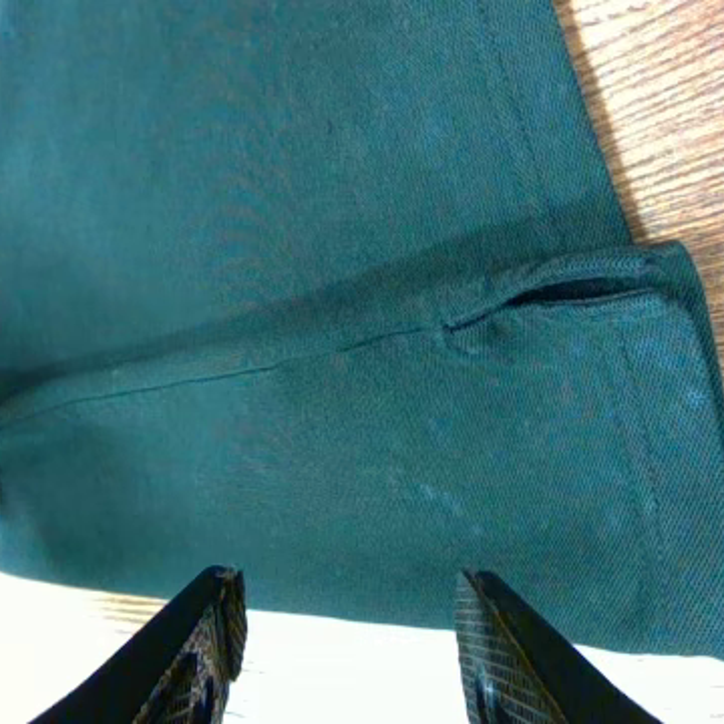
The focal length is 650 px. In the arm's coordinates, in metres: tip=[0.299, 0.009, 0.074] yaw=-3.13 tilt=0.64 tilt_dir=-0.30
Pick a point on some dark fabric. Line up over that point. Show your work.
Dark fabric: pixel (242, 214)
Spot straight below the gripper: (550, 435)
Offset right in the picture ≈ -0.107 m
Offset up in the picture ≈ 0.052 m
Picture right, in the arm's axes = (cos(yaw), sin(yaw)) = (cos(-3.13), sin(-3.13)) = (-1.000, -0.012)
Picture up, in the arm's axes = (-sin(yaw), cos(yaw)) = (0.012, -1.000)
Move = offset right × picture right + offset up × picture up = -0.107 × (-1.000, -0.012) + 0.052 × (0.012, -1.000) = (0.108, -0.051) m
Goal = tip + move = (0.299, 0.009) + (0.108, -0.051) = (0.407, -0.042) m
Distance to move = √(0.108² + (-0.051)²) = 0.119 m
Lined up before moving (within 0.02 m)? 0.119 ≥ 0.02, so no
